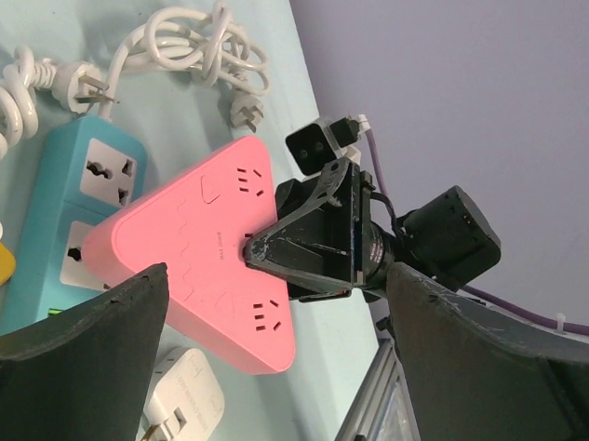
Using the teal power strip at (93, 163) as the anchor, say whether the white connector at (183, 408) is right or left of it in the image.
right
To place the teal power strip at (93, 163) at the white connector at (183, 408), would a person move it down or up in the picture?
down
